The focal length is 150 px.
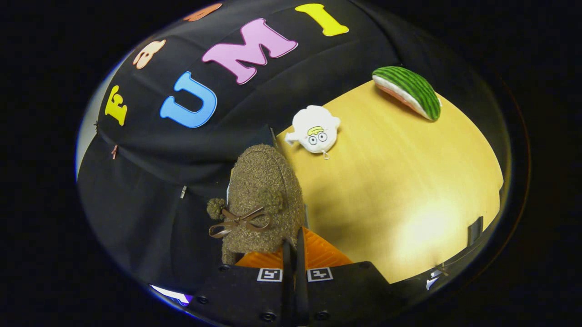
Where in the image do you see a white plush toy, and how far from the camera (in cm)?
(315,129), 45.5 cm

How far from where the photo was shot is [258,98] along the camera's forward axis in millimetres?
666

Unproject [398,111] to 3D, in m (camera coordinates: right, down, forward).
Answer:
(0.356, -0.231, 0.385)

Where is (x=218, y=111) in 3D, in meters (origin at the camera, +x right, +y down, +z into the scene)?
(-0.403, -0.356, 0.663)

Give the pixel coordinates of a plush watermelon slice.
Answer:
[408, 91]

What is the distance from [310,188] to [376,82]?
50.0cm

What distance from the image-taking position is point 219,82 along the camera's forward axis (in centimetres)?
53.5

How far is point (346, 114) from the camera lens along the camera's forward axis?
53.1cm

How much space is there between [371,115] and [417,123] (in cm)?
17.7

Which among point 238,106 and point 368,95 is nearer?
point 368,95

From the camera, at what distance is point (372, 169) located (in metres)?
0.383

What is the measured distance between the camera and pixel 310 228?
427 mm

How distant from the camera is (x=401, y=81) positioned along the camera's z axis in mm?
267

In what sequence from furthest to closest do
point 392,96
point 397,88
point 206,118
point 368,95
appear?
point 206,118
point 368,95
point 392,96
point 397,88

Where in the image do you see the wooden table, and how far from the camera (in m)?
[409, 181], 0.299 m

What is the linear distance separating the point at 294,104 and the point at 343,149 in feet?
1.468

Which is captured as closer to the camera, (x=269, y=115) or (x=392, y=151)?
(x=392, y=151)

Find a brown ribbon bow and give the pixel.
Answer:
(238, 221)

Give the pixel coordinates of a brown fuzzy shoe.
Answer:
(266,190)

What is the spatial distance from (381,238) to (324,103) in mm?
780

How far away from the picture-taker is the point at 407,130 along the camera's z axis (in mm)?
346

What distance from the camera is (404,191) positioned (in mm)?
299
